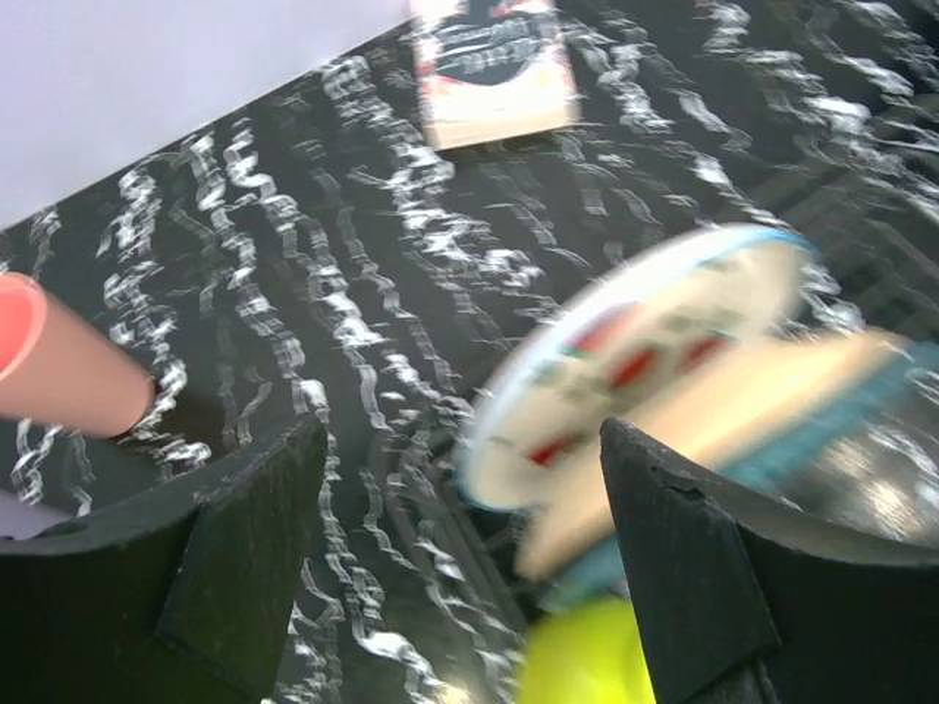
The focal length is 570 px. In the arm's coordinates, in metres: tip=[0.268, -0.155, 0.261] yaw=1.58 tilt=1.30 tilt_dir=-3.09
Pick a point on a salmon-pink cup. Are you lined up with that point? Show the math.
Salmon-pink cup: at (69, 380)
Spot straight below the gripper: (524, 547)
Error right in the image ~ -0.295 m
Error up in the image ~ 0.097 m
Image right, in the arm's axes = (cos(yaw), sin(yaw)) = (cos(1.58), sin(1.58)) = (-0.009, 1.000)
Image up, in the arm's axes = (-sin(yaw), cos(yaw)) = (-1.000, -0.009)
Move = error right * image right + error up * image up = -0.295 * (-0.009, 1.000) + 0.097 * (-1.000, -0.009) = (-0.094, -0.296) m
Target = tip + move = (0.268, -0.155) + (-0.094, -0.296) = (0.174, -0.451) m
Distance to move = sqrt((-0.094)**2 + (-0.296)**2) = 0.311 m
Lined up (within 0.02 m)? 0.311 >= 0.02, so no
